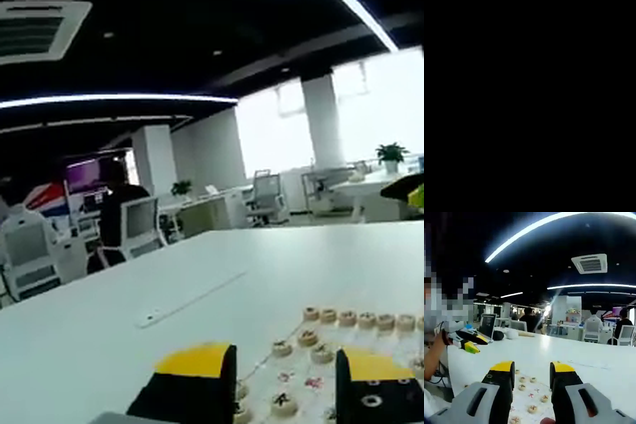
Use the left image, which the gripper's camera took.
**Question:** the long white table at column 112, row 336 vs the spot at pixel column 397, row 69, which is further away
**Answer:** spot at pixel column 397, row 69

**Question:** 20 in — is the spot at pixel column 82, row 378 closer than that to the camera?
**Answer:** Yes

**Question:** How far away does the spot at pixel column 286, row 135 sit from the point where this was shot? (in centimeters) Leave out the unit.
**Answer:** 528.7

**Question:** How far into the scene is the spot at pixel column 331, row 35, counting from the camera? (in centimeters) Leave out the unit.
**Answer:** 354.6

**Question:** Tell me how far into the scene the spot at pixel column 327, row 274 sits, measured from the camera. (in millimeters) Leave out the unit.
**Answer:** 586

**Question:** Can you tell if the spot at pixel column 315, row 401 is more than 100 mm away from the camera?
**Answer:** Yes

